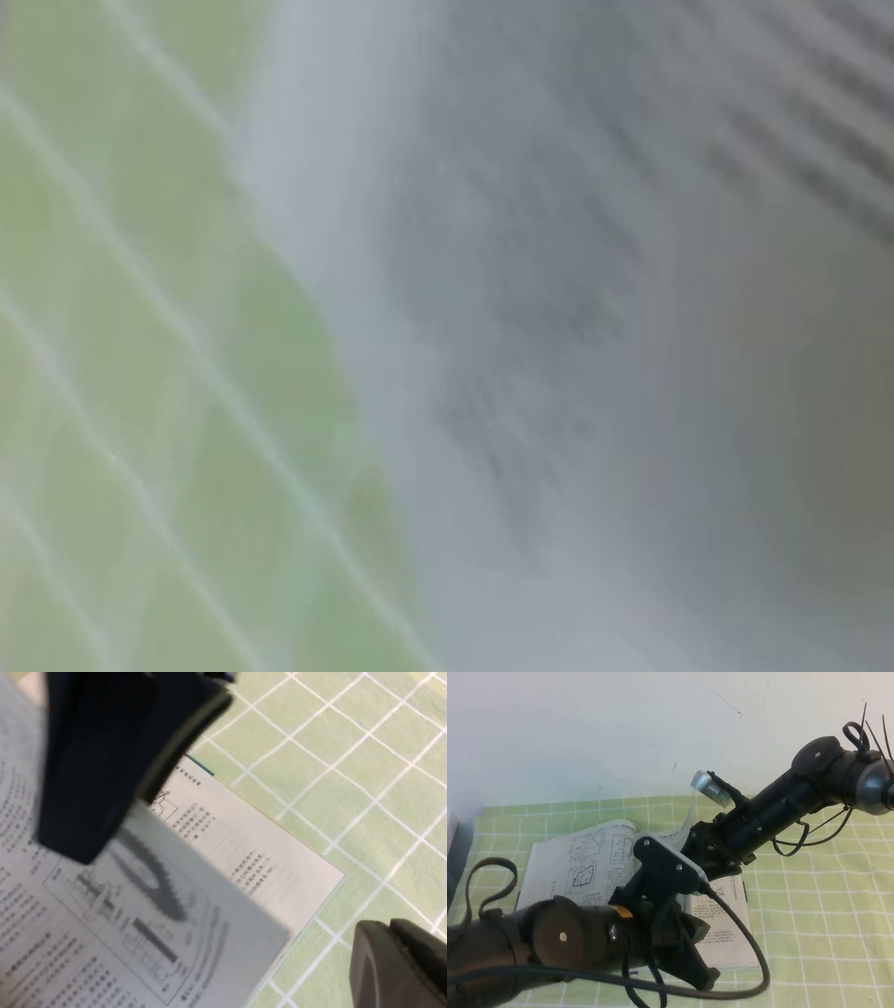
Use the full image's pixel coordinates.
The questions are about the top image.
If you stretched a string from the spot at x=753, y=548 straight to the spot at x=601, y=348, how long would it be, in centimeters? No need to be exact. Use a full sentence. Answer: The 3D distance between the spot at x=753, y=548 and the spot at x=601, y=348 comes to 4 centimeters.
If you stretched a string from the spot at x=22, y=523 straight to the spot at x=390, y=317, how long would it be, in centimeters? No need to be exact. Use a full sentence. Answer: The 3D distance between the spot at x=22, y=523 and the spot at x=390, y=317 comes to 16 centimeters.
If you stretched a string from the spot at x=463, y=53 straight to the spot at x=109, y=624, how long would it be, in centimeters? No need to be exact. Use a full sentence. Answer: The 3D distance between the spot at x=463, y=53 and the spot at x=109, y=624 comes to 17 centimeters.
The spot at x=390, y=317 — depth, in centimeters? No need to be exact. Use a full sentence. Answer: The distance between the lens and the spot at x=390, y=317 is 35 centimeters.
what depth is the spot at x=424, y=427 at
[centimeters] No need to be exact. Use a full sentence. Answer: The distance from the camera to the spot at x=424, y=427 is 34 centimeters.
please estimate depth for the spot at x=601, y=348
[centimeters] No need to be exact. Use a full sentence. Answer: The z-distance from the camera to the spot at x=601, y=348 is 29 centimeters.
